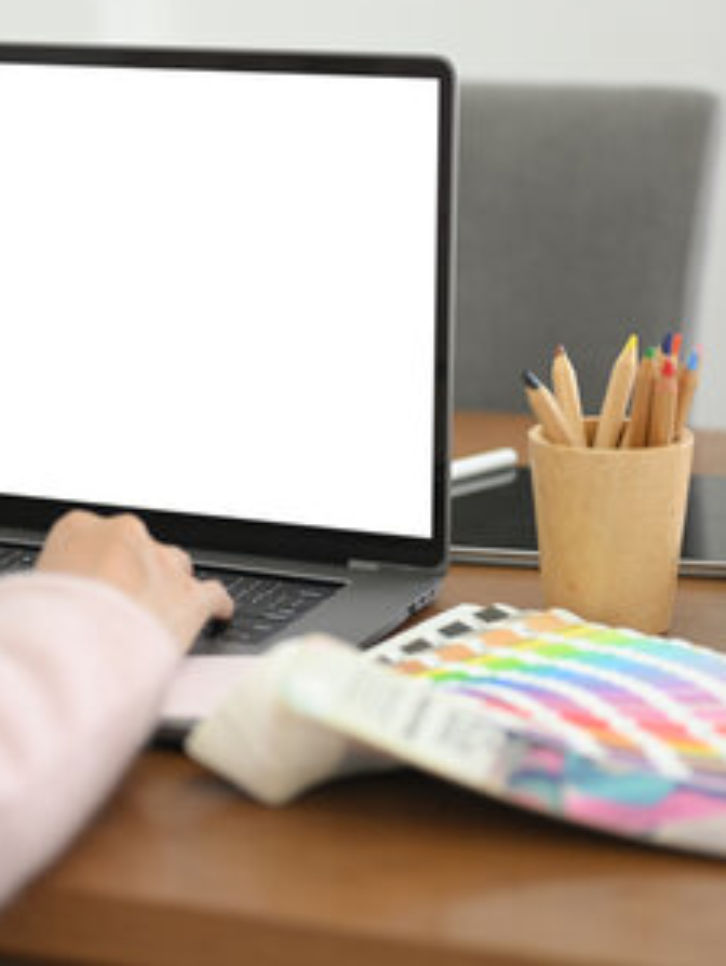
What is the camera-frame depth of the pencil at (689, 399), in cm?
104.7
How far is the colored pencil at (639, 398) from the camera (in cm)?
104.5
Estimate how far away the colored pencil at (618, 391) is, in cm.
104.0
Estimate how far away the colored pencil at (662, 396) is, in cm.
103.5
